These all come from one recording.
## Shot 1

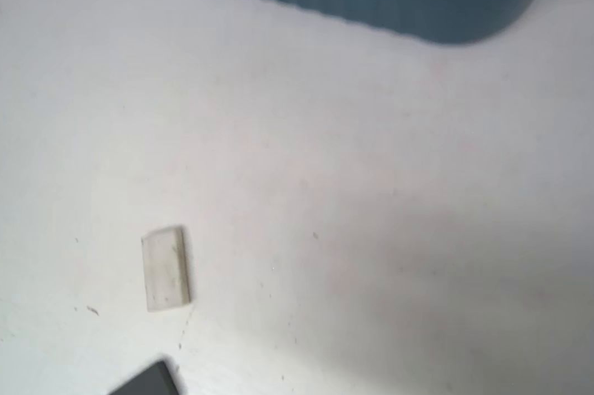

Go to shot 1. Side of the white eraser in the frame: left.
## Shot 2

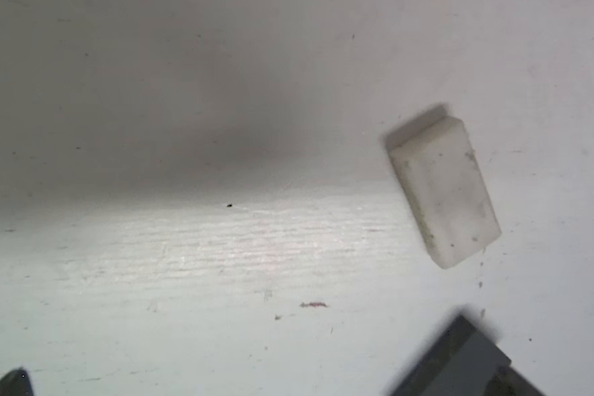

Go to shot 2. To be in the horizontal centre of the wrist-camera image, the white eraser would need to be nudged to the left.
